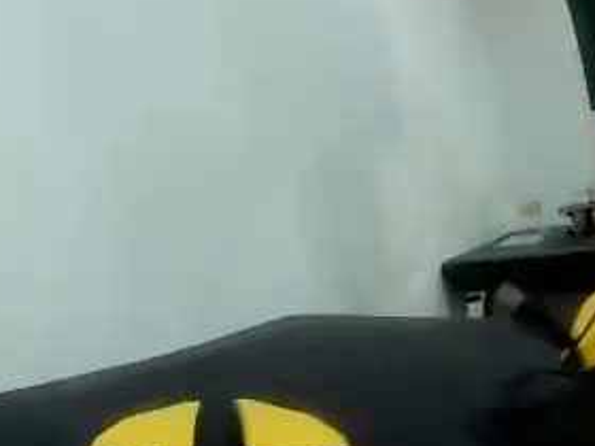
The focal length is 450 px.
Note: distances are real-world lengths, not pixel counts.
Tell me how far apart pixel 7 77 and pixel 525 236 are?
65.55 inches

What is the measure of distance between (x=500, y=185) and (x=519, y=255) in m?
0.78

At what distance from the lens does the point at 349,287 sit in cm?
87.7

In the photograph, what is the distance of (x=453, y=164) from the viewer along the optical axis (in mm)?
1390

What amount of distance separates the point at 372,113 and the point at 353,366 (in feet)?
2.24

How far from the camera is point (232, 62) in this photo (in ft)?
2.21

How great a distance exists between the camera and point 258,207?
0.69 m

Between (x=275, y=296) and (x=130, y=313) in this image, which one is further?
(x=275, y=296)

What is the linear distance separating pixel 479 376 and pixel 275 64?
1.957 ft

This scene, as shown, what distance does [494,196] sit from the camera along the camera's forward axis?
175.1cm

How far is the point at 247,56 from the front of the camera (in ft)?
2.29

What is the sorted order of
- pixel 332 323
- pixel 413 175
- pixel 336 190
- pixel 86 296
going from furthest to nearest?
pixel 413 175
pixel 336 190
pixel 332 323
pixel 86 296

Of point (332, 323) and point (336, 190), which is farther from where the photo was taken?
point (336, 190)

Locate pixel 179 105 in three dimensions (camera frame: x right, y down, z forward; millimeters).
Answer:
(-159, -162, 586)

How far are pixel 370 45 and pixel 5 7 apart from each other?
84.2 centimetres

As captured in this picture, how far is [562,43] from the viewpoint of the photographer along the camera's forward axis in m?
1.74

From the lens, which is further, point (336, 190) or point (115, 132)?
point (336, 190)

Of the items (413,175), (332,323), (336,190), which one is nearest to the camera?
(332,323)

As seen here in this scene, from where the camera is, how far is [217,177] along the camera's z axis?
0.63 meters

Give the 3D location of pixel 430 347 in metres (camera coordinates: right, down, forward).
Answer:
(0.155, 0.140, 0.487)

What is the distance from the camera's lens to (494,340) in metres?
0.47

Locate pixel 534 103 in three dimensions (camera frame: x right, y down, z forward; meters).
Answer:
(1.131, -0.532, 1.845)

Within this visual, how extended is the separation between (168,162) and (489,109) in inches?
67.74
